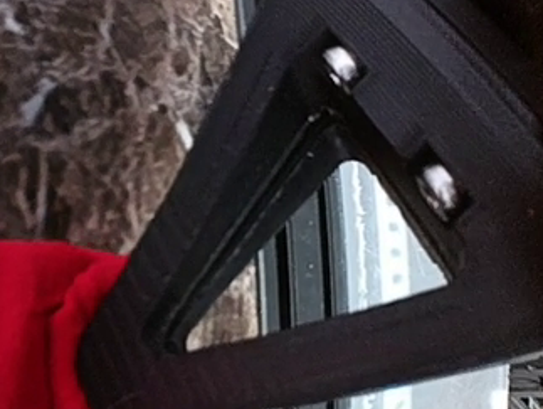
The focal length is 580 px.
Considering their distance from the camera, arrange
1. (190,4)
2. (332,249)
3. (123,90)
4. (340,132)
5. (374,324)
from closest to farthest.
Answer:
(374,324), (340,132), (123,90), (190,4), (332,249)

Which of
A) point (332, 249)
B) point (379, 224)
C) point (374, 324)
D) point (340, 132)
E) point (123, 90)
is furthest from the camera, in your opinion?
point (379, 224)

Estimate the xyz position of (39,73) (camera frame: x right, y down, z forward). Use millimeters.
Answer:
(-40, -24, 95)

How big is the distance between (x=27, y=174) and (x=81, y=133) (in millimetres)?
15

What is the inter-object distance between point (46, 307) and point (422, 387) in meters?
0.23

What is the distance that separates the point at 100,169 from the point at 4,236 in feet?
0.09

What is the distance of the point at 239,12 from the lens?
0.16m

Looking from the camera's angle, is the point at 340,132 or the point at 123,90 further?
the point at 123,90

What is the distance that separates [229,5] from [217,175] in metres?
0.09

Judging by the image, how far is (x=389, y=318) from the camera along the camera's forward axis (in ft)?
0.22

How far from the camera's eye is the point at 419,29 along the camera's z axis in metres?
0.07

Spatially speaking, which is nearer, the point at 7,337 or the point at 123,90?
the point at 7,337

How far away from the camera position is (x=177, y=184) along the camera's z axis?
0.08 m

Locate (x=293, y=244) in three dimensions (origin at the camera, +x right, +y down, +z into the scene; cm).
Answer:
(0.6, 1.2, 16.9)

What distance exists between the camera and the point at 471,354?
61mm

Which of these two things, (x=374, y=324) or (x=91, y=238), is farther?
(x=91, y=238)

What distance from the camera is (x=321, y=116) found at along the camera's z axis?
87mm

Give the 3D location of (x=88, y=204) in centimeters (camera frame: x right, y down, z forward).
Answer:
(-3.3, 0.0, 10.1)

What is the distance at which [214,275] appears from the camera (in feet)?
0.28

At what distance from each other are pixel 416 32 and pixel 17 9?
0.07 m

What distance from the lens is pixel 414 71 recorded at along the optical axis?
6.7cm

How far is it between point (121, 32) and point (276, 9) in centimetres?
4.9

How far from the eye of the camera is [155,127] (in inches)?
4.77
